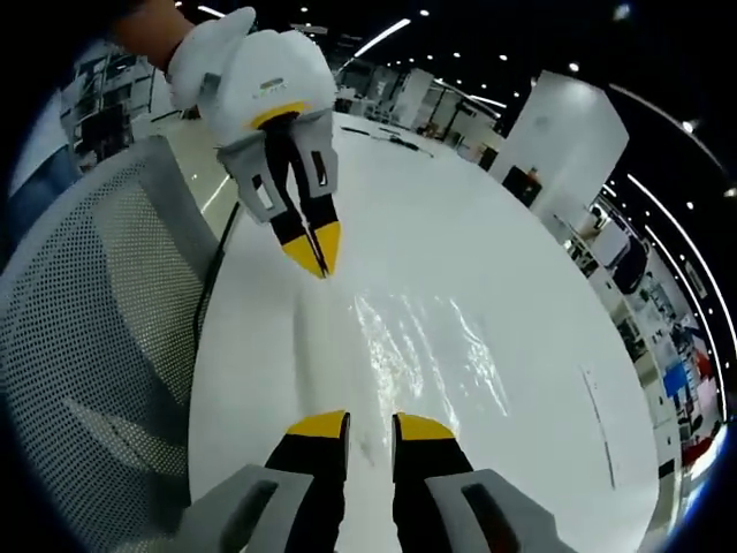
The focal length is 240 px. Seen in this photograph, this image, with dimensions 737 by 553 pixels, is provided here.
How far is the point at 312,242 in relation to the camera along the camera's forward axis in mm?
189

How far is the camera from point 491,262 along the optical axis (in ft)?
1.43

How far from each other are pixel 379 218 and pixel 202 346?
1.061 feet

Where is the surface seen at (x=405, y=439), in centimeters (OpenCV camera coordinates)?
(1.5, 6.1, 8.6)

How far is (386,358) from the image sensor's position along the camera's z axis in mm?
226

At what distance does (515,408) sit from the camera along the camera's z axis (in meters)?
0.23

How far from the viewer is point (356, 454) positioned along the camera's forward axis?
15.8 cm

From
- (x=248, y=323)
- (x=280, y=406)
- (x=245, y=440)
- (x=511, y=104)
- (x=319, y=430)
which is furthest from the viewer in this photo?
(x=511, y=104)

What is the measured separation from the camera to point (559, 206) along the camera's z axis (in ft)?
5.43

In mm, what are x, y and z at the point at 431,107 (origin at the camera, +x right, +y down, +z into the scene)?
(1204, -3609, 3679)

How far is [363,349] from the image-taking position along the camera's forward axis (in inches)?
8.83

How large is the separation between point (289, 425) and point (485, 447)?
18.8cm

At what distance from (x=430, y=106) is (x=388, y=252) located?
5.02 meters

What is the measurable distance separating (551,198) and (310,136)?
7.910ft

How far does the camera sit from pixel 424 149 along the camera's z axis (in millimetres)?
1021

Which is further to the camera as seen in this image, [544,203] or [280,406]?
[544,203]

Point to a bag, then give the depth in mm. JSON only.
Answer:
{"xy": [432, 351], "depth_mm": 248}

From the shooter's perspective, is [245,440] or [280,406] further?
[280,406]
